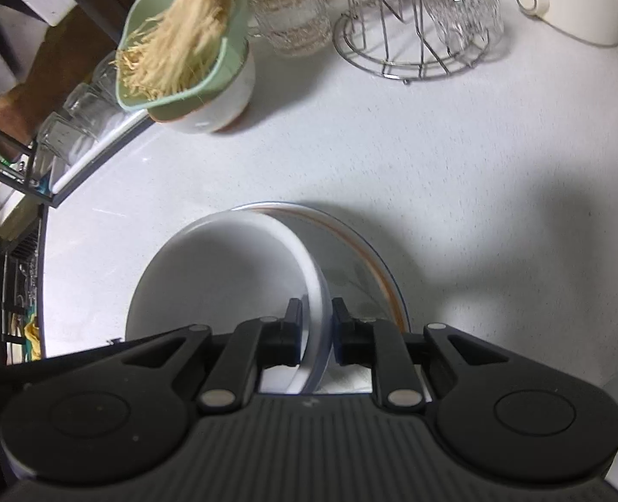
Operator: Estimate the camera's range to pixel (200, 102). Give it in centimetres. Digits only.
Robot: 22.5
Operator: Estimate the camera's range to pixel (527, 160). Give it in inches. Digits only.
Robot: 8.0
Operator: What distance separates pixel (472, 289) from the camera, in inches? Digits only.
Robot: 7.7
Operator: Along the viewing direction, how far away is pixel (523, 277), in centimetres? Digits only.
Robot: 18.6
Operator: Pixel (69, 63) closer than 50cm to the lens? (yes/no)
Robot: Yes
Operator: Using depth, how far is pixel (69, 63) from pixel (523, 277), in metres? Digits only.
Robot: 0.554
